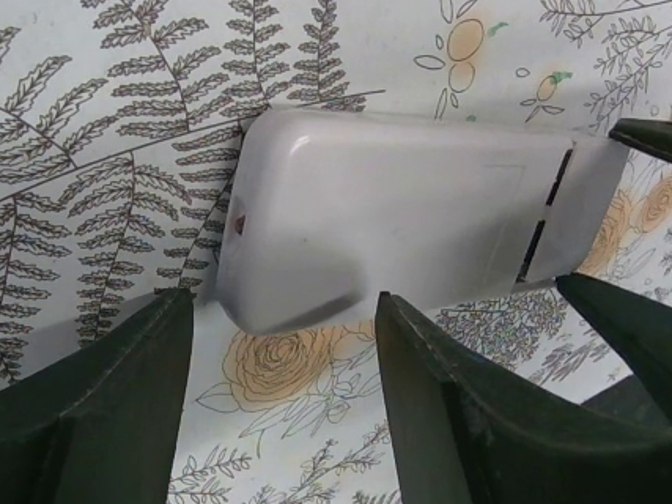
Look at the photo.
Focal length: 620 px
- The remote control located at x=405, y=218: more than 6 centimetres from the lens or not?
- yes
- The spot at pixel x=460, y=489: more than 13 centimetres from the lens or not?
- no
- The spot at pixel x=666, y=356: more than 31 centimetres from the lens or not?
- no
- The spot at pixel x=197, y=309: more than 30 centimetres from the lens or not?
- no
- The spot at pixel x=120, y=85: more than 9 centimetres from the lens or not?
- yes
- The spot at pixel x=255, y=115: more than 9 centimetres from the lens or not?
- yes
